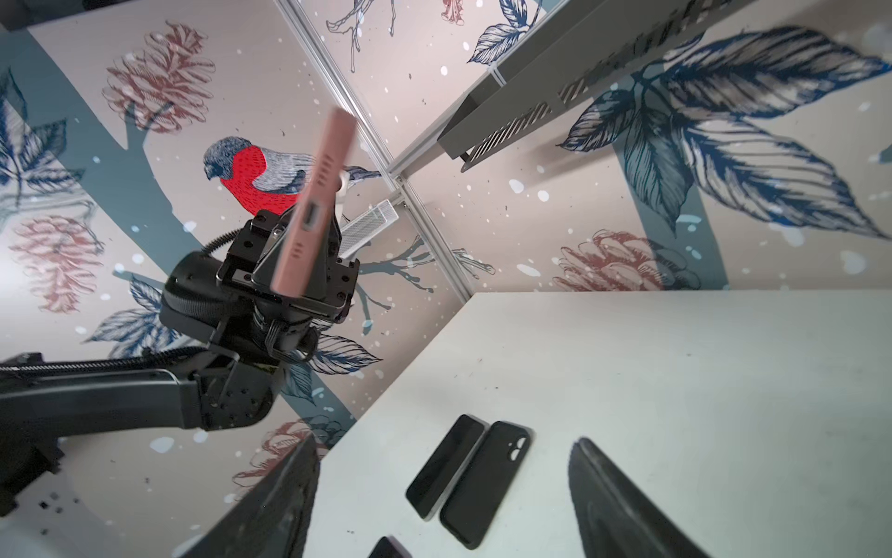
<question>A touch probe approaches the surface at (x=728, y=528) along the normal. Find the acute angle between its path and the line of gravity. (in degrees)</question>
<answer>0 degrees</answer>
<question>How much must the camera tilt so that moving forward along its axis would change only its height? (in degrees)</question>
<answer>73 degrees</answer>
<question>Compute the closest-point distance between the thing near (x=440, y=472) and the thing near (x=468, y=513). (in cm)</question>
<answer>2.1 centimeters</answer>
